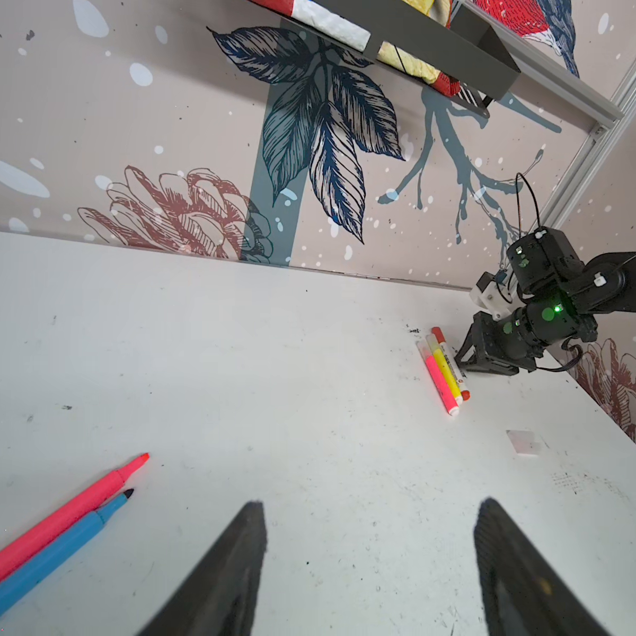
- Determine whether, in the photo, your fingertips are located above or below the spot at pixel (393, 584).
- above
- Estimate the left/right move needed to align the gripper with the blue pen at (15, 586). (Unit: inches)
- left 8.2 in
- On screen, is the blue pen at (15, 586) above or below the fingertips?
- below
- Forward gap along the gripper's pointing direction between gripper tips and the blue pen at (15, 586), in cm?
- about 6.2 cm
